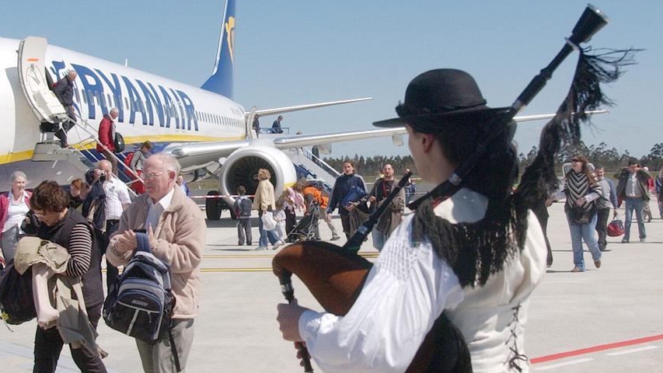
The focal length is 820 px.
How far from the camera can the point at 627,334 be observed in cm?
733

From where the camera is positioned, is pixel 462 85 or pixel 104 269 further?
pixel 104 269

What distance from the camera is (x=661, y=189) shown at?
17281 mm

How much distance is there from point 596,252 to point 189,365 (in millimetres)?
7318

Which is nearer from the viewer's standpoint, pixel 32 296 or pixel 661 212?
pixel 32 296

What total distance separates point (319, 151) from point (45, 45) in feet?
44.2

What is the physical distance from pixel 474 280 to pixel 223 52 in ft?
115

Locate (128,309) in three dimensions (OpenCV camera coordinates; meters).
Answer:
(-1.04, 0.63, 4.15)

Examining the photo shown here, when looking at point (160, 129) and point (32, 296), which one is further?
point (160, 129)

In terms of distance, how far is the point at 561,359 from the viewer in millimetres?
6386

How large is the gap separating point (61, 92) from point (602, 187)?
31.6ft

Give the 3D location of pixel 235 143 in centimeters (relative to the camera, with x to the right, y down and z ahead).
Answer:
(-259, -117, 2206)

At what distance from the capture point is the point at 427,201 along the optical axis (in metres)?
1.86

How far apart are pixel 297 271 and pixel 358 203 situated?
9.57m

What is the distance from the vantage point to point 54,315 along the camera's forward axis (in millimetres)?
4649

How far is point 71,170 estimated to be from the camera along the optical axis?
1575cm

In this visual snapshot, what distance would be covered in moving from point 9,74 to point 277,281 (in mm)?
7118

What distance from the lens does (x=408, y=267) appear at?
1.72 m

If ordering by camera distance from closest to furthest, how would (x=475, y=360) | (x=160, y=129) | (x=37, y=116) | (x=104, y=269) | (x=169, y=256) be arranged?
(x=475, y=360)
(x=169, y=256)
(x=104, y=269)
(x=37, y=116)
(x=160, y=129)

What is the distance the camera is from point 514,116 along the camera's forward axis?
1.95 metres

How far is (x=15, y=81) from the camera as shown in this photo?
1444cm

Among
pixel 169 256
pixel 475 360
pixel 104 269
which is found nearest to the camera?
pixel 475 360

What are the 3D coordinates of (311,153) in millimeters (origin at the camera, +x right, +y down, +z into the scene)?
(-795, -1290, 31987)
